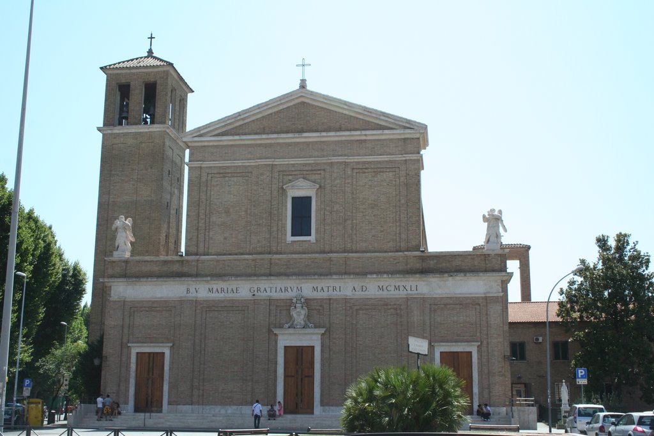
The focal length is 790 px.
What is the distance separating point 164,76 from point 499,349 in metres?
21.0

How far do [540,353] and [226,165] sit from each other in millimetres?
23441

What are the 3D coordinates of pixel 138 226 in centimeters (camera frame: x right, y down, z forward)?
(-898, 43, 3781)

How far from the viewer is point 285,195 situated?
33656 mm

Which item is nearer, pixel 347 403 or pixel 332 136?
pixel 347 403

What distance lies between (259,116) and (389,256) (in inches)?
335

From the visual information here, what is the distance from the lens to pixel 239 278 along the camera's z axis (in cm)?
3259

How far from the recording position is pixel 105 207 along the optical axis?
1515 inches

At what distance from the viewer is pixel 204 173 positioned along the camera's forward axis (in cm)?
3444

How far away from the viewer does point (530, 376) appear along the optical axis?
46.6 metres

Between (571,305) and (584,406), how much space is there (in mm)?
12584

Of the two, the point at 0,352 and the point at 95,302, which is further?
the point at 95,302

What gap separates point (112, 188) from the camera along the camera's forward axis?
3866cm

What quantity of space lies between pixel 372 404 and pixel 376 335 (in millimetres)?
14312

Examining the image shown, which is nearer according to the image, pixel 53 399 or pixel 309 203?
pixel 309 203

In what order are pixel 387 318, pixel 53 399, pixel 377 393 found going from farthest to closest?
pixel 53 399, pixel 387 318, pixel 377 393

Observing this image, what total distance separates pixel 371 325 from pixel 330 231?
4.26m

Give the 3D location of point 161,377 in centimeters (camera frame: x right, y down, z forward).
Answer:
(-681, 656, 3256)

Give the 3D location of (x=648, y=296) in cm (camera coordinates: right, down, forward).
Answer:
(1738, 424, 4281)

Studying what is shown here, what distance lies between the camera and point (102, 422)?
31062mm

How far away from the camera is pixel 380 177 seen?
33.3m

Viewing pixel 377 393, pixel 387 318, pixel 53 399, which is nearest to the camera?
pixel 377 393

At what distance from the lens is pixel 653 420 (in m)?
23.2
